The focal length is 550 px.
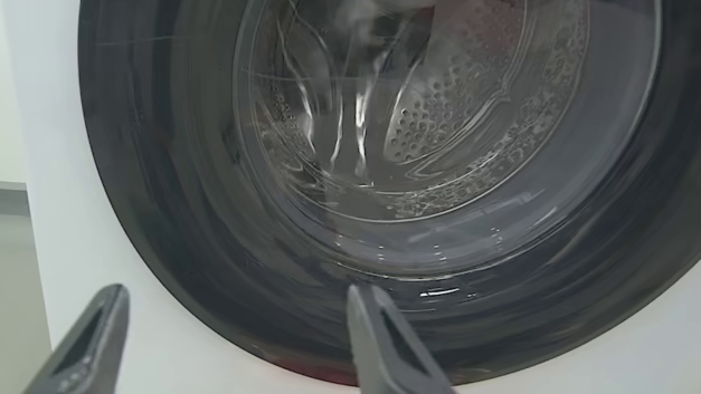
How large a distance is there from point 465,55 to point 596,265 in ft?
0.657

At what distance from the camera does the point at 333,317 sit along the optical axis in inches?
17.43

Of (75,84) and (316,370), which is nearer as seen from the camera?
(75,84)

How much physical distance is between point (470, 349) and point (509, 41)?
0.244m

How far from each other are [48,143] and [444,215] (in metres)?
0.323

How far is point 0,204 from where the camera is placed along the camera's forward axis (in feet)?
3.731

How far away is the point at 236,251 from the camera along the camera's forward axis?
41.4cm

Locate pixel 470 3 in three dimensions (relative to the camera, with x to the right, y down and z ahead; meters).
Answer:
(0.083, -0.136, 0.439)

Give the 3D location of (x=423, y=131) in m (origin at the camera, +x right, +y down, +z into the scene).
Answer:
(0.057, -0.051, 0.475)

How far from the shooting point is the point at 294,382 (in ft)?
1.627

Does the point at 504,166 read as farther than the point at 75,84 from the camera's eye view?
Yes

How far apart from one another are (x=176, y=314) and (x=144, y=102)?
0.621 ft

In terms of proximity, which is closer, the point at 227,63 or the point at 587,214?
the point at 227,63

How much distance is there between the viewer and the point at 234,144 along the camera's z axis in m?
0.403

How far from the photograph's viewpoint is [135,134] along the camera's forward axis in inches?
14.38

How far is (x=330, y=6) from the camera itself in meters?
0.411

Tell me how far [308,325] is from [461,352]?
132mm

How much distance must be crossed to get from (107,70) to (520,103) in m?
0.319

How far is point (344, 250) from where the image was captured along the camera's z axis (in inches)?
17.70

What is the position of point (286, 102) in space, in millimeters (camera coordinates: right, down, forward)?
(-49, -71, 426)

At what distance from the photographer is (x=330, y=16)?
415mm
